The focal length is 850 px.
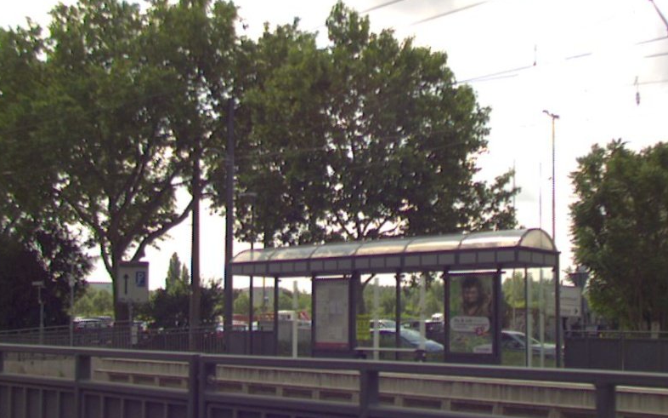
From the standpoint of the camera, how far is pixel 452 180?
31232mm

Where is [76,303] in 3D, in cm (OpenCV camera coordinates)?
(-1528, 543, 4940)

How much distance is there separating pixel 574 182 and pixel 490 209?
11.3m

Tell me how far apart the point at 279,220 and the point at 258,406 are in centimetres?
2028

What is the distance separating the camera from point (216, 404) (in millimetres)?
16719

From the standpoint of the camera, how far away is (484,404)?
552 inches

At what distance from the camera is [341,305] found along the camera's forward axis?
2180 cm

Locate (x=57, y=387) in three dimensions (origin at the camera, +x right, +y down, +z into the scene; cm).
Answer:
(-754, 471, 2250)

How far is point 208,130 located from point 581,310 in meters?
18.0

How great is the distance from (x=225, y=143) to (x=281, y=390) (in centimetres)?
2450

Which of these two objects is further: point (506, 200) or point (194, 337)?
point (506, 200)

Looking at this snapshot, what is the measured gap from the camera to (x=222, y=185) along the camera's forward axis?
4214 centimetres

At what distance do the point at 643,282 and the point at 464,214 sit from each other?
1088cm

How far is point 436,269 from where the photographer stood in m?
17.8

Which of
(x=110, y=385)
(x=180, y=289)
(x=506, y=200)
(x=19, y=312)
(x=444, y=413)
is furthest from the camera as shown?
(x=19, y=312)

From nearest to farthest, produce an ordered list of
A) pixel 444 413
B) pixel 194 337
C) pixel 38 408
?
pixel 38 408, pixel 444 413, pixel 194 337

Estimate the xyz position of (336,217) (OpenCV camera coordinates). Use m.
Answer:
(0.06, 0.33, 32.41)

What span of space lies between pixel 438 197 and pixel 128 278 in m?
16.6

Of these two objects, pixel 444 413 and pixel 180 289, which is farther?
pixel 180 289

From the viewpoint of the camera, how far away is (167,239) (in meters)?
42.9

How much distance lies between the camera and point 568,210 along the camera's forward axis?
3991 centimetres

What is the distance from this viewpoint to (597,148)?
3930 cm

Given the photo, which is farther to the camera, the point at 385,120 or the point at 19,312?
the point at 19,312
